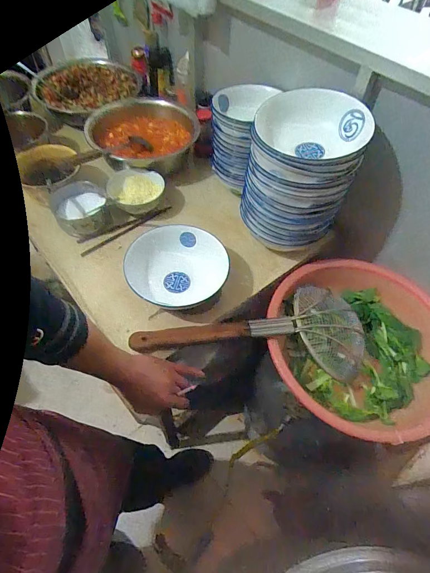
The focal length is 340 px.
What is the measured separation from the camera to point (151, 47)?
1122 millimetres

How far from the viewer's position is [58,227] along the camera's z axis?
0.823 metres

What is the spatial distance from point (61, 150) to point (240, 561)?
1.314m

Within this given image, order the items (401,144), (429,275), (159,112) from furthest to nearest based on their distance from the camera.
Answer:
(159,112) → (429,275) → (401,144)

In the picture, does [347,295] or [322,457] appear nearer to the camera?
[347,295]

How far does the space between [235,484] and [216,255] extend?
91.2 centimetres

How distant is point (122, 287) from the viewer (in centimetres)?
75.1

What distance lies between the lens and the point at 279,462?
122.3 cm

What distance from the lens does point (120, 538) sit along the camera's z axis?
1.107m

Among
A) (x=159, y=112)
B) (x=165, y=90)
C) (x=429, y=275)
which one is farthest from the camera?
(x=165, y=90)

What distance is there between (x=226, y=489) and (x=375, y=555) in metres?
0.846

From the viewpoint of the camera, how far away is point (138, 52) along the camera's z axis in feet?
3.665

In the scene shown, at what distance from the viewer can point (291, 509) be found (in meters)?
1.143

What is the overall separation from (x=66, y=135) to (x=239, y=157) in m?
0.547

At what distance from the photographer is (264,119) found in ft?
2.338

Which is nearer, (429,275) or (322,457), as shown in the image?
(429,275)

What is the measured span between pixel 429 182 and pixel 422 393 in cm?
44.4

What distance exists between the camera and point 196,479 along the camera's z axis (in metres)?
1.240

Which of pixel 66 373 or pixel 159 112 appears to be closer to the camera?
pixel 159 112

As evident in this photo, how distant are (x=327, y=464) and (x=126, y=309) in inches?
36.49

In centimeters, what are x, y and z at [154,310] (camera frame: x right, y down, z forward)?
(-12.7, 4.9, 71.5)

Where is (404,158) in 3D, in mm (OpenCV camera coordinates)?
(383, -259, 694)

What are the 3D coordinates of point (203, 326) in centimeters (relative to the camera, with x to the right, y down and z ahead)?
(-2.3, 8.0, 68.6)
